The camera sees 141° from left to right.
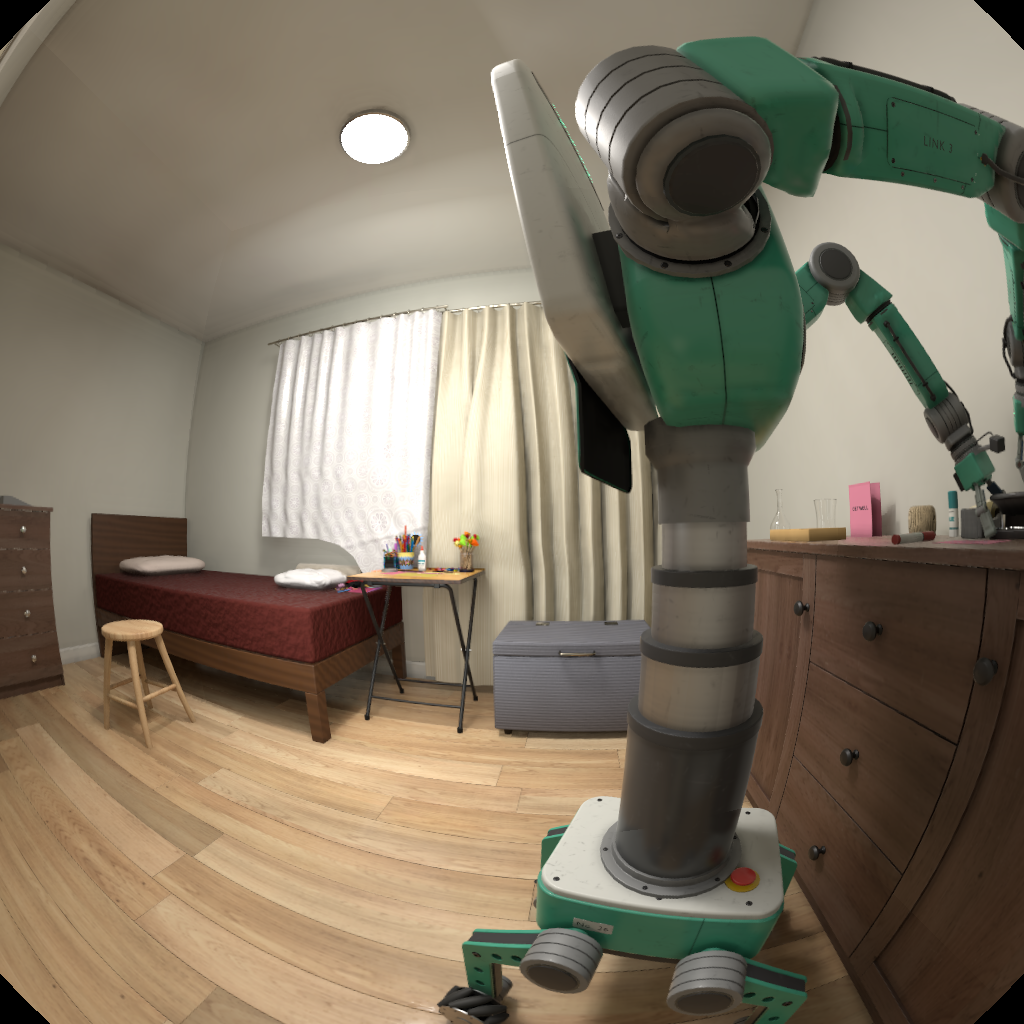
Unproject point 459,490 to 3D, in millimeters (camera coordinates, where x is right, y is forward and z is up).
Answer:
(-262, 2060, 107)

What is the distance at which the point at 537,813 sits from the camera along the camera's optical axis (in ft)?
3.281

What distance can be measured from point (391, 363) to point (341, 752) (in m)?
1.960

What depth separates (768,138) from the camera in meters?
0.135

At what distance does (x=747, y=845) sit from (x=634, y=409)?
611mm

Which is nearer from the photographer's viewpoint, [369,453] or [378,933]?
[378,933]

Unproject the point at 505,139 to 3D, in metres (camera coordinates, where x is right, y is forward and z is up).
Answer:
(-0.007, 0.308, 0.386)

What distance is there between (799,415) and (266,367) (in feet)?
10.545

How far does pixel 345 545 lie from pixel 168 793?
60.98 inches

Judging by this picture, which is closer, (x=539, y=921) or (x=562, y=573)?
(x=539, y=921)

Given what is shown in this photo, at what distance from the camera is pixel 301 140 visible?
1.075 metres

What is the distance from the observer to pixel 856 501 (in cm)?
87.7

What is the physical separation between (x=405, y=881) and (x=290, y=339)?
3081mm

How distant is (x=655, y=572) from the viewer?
41.9 cm

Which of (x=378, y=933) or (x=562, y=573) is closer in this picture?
(x=378, y=933)

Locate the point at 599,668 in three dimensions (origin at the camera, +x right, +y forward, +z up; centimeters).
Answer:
(33.1, 147.3, -59.2)

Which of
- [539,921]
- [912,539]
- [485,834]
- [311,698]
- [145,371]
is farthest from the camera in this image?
[145,371]

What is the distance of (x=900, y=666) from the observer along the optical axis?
40.8 centimetres

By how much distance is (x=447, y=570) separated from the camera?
1.926 m

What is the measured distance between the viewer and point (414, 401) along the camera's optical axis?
6.975ft

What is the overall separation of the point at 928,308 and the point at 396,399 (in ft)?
7.500

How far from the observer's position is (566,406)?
6.693 feet

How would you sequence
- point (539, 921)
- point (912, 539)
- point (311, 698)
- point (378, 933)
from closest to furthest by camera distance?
point (539, 921), point (912, 539), point (378, 933), point (311, 698)
